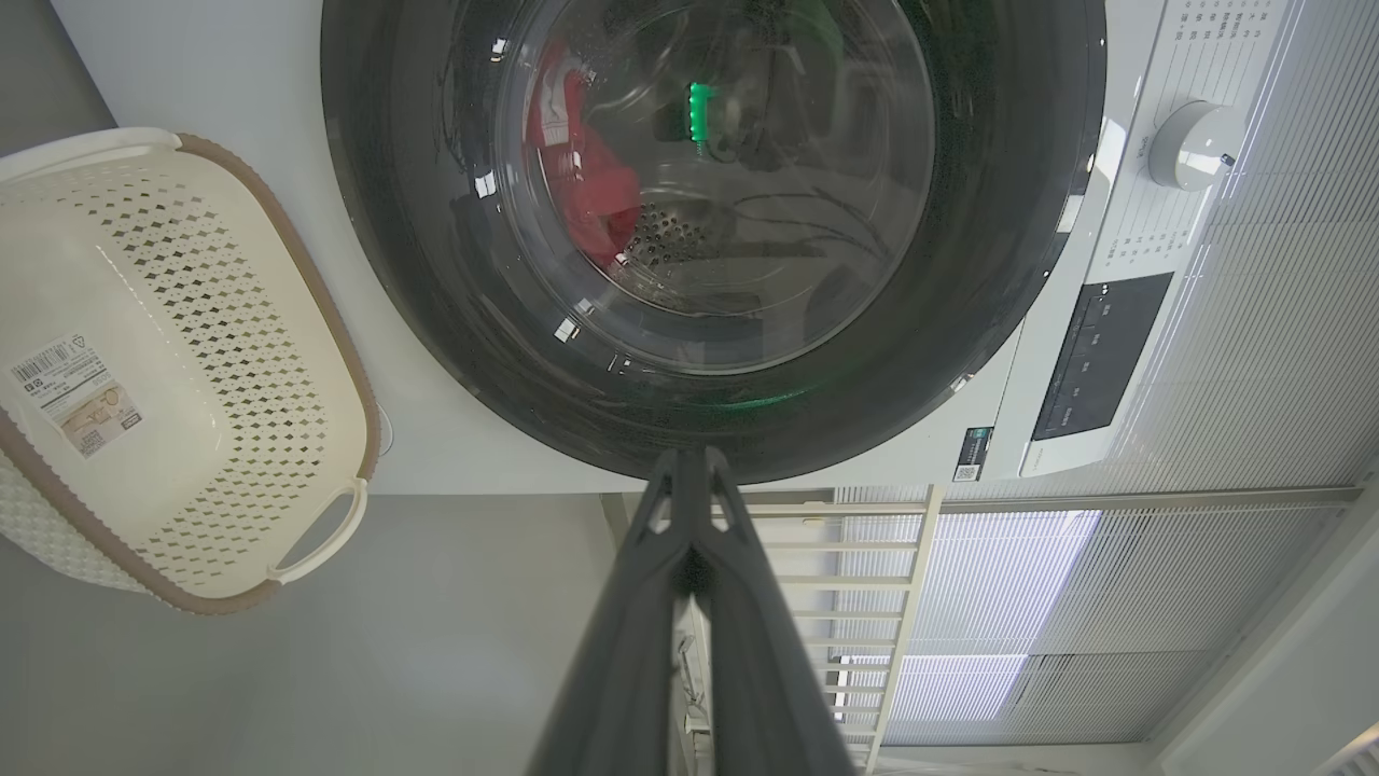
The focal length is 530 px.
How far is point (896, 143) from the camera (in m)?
0.353
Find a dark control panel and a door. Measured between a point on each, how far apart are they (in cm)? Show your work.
Dark control panel: pixel (1100, 356), depth ≈ 43.5 cm
Door: pixel (398, 269), depth ≈ 37.6 cm
Gap across the image ≈ 56.1 cm
Depth gap = 43.5 − 37.6 = 5.9 cm
Distance = √(gap across the image² + depth gap²) = √(56.1² + 5.9²) = 56.4 cm
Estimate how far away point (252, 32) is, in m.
0.340
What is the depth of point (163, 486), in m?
0.413
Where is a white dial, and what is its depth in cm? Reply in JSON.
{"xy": [1192, 146], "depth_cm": 33.3}
